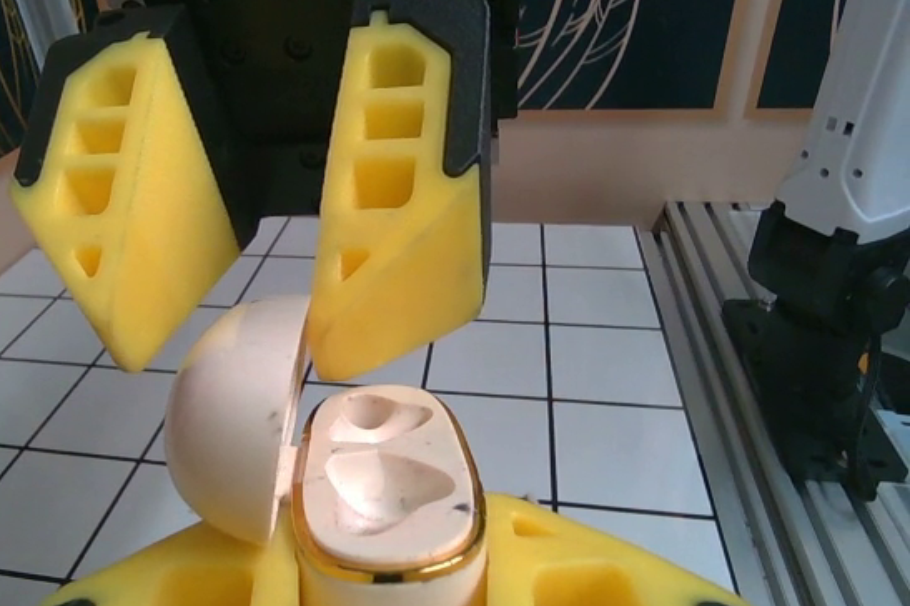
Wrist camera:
the lid at pixel (235, 395) end-to-end length: 3 centimetres.
the lid at pixel (235, 395) observed depth: 8 centimetres.
